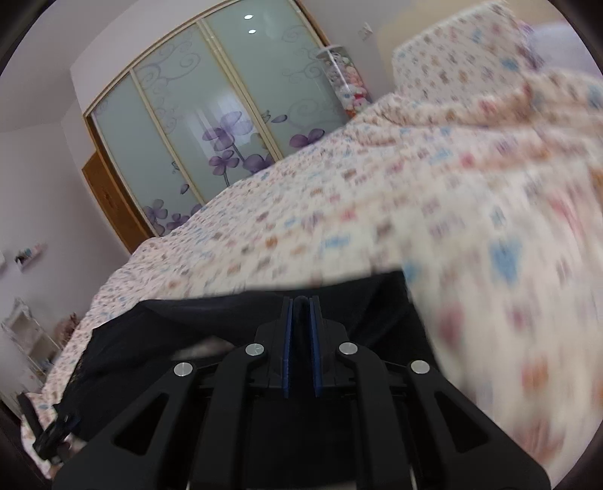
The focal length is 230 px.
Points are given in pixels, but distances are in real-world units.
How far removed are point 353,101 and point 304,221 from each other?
5.327 feet

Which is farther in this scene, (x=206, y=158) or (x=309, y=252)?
(x=206, y=158)

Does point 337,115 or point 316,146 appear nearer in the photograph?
point 316,146

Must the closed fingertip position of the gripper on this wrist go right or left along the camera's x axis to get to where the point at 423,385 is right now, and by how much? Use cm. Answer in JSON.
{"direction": "right", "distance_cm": 3.9}

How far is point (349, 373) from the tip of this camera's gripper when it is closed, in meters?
0.06

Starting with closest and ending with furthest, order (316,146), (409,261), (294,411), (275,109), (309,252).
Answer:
(294,411) → (409,261) → (309,252) → (316,146) → (275,109)

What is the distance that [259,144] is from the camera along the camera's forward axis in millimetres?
1947

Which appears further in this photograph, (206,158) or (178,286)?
(206,158)

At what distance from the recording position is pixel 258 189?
3.130ft

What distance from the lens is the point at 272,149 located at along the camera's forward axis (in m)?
1.98

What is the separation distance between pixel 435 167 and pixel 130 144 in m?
2.62

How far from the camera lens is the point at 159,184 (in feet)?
6.60

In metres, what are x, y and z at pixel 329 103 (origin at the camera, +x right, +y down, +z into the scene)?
(0.259, -1.291, 1.811)

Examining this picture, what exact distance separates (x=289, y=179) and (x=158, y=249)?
760 millimetres

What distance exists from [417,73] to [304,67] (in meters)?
1.48

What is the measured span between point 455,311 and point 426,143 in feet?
1.37

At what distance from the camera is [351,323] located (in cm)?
16.4

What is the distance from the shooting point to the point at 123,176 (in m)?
1.91

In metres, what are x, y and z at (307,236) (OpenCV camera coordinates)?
(0.012, -0.015, 0.394)

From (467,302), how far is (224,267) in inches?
16.49

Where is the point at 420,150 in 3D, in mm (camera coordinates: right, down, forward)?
(250, -199, 414)

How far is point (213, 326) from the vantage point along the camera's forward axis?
0.712 ft

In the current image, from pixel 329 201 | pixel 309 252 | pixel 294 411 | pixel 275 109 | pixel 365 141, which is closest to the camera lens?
pixel 294 411

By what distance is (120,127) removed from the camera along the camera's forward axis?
1654 mm

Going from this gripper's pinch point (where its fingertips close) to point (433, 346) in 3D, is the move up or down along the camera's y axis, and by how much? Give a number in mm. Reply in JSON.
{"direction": "down", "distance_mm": 41}

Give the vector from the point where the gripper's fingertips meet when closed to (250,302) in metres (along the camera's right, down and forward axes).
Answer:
(-0.051, 0.021, 0.096)

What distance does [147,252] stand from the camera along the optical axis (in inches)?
41.65
